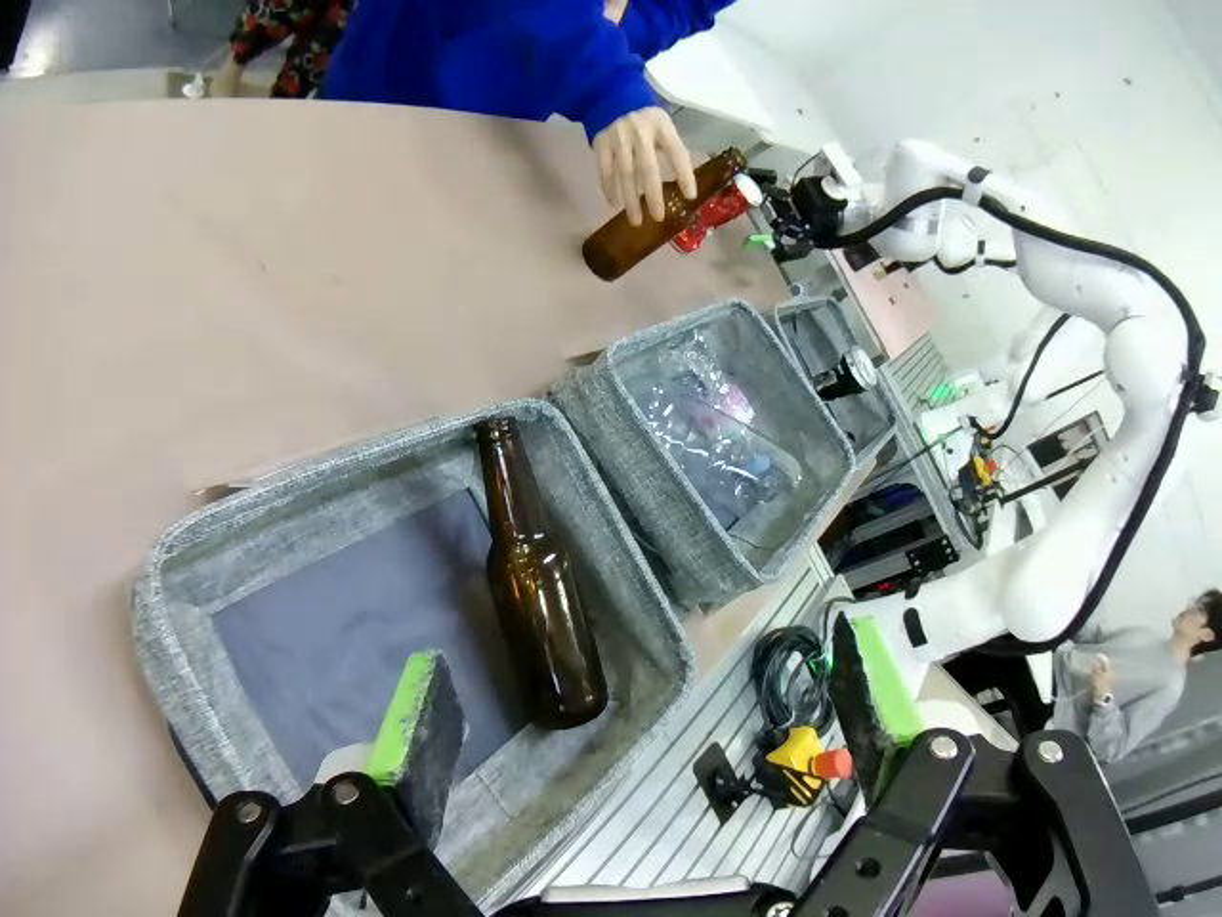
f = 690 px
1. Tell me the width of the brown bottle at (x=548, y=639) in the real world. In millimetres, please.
48 mm.
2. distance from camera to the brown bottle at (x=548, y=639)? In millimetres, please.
403 mm.
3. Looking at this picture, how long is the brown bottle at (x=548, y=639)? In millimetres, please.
194 mm.
